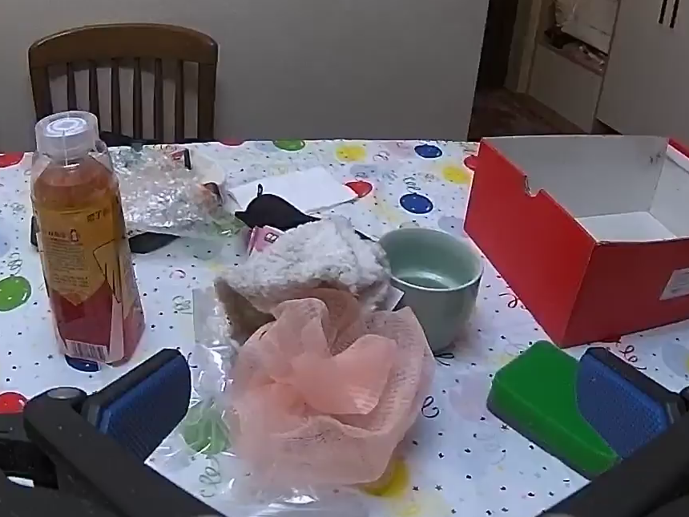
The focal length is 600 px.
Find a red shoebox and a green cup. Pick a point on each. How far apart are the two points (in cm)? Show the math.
Red shoebox: at (677, 257), depth ~ 48.2 cm
Green cup: at (437, 268), depth ~ 51.9 cm
Gap across the image ~ 21.1 cm
Depth gap = 51.9 - 48.2 = 3.7 cm
Distance = sqrt(gap across the image**2 + depth gap**2) = sqrt(21.1**2 + 3.7**2) = 21.4 cm
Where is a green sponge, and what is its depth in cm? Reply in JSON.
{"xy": [534, 391], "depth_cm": 41.3}
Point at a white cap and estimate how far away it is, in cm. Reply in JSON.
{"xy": [67, 135], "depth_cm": 34.9}
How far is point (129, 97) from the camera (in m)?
1.323
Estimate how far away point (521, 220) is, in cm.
55.2
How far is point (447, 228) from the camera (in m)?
0.664
